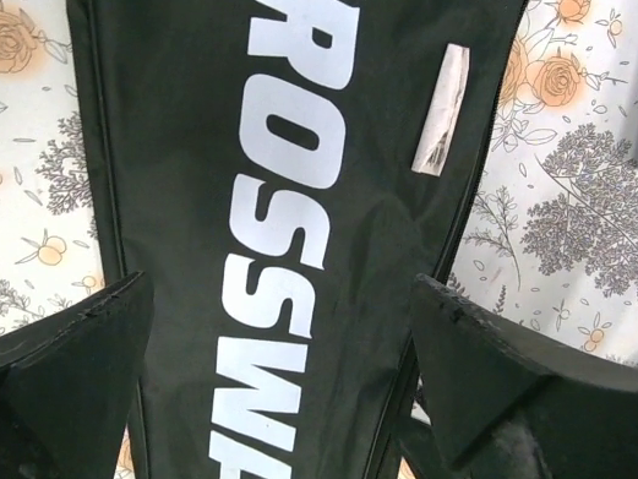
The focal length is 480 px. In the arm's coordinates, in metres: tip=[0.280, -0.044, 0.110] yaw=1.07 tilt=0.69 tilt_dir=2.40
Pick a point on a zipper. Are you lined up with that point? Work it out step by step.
Zipper: pixel (407, 374)
Where the gripper would land, going straight down: (245, 226)
Offset right in the picture ≈ 0.094 m
Offset up in the picture ≈ -0.091 m
Picture right, in the arm's axes = (cos(yaw), sin(yaw)) = (cos(1.07), sin(1.07)) = (0.480, 0.877)
Picture up, in the arm's axes = (-sin(yaw), cos(yaw)) = (-0.877, 0.480)
Move = offset right × picture right + offset up × picture up = 0.094 × (0.480, 0.877) + (-0.091) × (-0.877, 0.480) = (0.125, 0.039) m
Target = tip + move = (0.280, -0.044) + (0.125, 0.039) = (0.405, -0.005) m
Length of the move = √(0.125² + 0.039²) = 0.131 m
Lined up (within 0.02 m)? 0.131 ≥ 0.02, so no
